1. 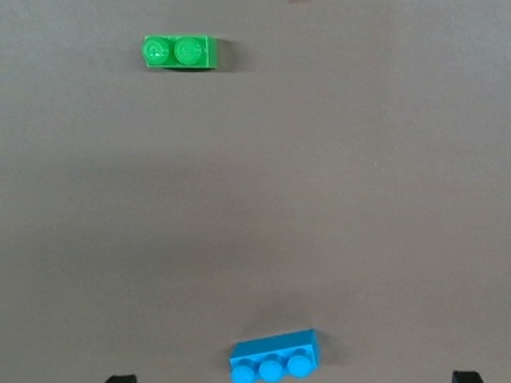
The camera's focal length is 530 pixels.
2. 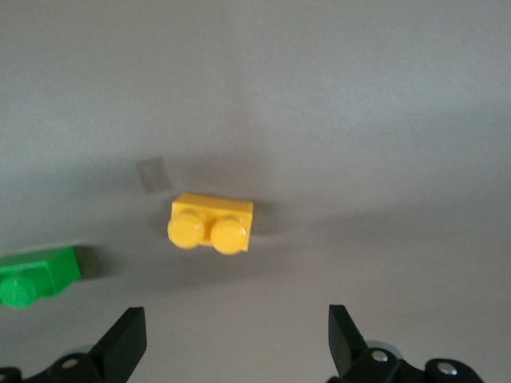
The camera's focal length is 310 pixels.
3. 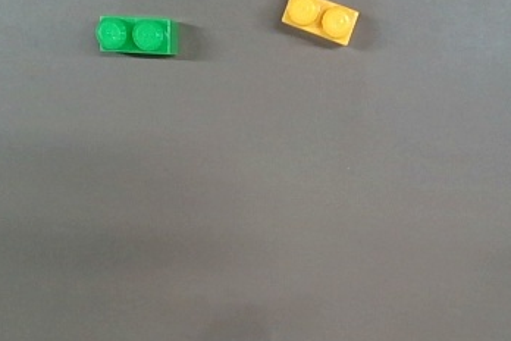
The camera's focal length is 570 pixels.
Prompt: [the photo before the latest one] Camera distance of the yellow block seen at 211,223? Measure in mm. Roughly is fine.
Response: In camera coordinates, the yellow block seen at 211,223 has a depth of 240 mm.

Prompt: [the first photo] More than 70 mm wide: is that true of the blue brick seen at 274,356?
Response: nope

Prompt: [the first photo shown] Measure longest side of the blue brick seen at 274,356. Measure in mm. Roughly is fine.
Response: At its longest, the blue brick seen at 274,356 measures roughly 99 mm.

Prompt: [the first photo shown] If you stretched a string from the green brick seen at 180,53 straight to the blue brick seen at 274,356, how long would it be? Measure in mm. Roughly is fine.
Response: The blue brick seen at 274,356 lies at a distance from the green brick seen at 180,53 of about 334 mm.

